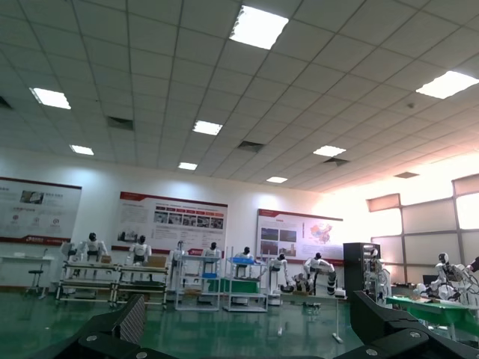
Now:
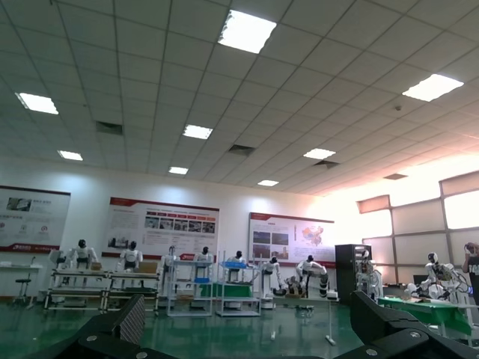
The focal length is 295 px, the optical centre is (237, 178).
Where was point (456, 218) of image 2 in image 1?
[468, 219]
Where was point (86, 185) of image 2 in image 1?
[97, 179]
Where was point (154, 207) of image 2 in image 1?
[163, 202]
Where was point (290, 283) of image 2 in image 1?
[298, 280]
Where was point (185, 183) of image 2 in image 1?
[194, 179]
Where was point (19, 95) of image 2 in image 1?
[33, 90]
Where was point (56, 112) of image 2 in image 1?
[69, 107]
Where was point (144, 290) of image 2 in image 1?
[153, 284]
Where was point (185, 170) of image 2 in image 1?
[195, 165]
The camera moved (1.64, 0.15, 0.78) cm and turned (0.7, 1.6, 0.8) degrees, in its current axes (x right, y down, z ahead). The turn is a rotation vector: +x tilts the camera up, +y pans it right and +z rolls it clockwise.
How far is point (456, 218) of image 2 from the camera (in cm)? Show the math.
Match in image 1: (468, 219)
Lens distortion: small
Without the rotation = (468, 219) rotated by (-0.7, -1.6, -0.8) degrees = (456, 219)
Parallax in y = 219 - 218 = 1 px, too small to triangulate
Estimated depth ≈ 764.9 cm
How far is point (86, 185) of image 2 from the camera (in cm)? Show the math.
Match in image 1: (97, 179)
Lens distortion: small
Without the rotation = (97, 179) rotated by (-0.7, -1.6, -0.8) degrees = (87, 185)
Parallax in x = 87 - 86 = 1 px, too small to triangulate
Estimated depth ≈ 816.0 cm
